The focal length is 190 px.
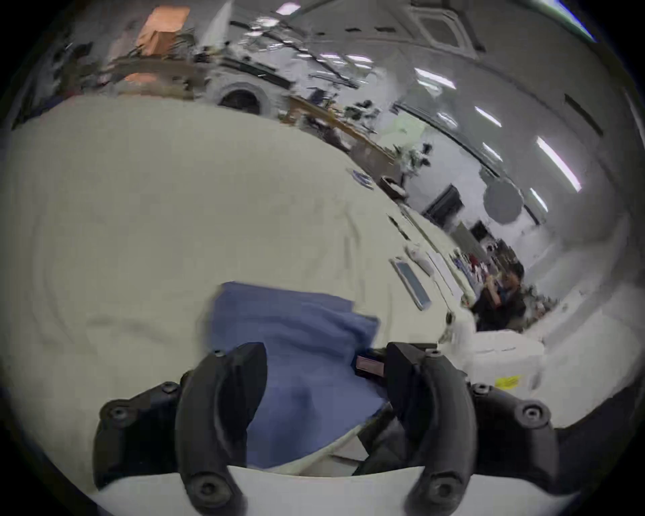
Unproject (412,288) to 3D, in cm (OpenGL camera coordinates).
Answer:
(22.2, -7.5, -43.8)

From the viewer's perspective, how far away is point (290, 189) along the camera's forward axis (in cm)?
42.3

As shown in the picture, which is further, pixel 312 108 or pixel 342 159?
pixel 312 108

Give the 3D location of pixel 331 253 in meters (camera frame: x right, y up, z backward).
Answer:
(0.015, 0.010, -0.353)

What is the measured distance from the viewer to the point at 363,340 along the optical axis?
0.226 metres

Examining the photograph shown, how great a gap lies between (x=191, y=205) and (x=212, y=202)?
0.036 metres

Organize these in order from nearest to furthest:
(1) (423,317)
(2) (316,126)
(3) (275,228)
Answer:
(3) (275,228) → (1) (423,317) → (2) (316,126)

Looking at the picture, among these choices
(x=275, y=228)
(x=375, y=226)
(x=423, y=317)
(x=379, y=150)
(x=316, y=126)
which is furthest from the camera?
(x=316, y=126)

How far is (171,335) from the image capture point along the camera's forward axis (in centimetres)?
12.9

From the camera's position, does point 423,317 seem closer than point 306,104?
Yes

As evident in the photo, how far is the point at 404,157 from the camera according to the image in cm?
360.9

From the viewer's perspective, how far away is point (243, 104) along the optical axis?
1.049m

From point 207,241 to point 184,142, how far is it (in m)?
0.312

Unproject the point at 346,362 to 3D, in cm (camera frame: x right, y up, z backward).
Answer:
(2.8, -12.7, -21.0)

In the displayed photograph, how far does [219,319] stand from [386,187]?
4.151 metres

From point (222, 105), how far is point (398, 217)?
4.669 ft

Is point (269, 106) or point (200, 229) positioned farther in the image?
point (269, 106)

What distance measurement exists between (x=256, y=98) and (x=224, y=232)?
1459 millimetres

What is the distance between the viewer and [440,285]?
57.8cm

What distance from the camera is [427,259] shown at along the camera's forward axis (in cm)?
56.9

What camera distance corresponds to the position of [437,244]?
5.416ft

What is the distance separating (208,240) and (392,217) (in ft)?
2.335

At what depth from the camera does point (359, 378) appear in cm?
20.2
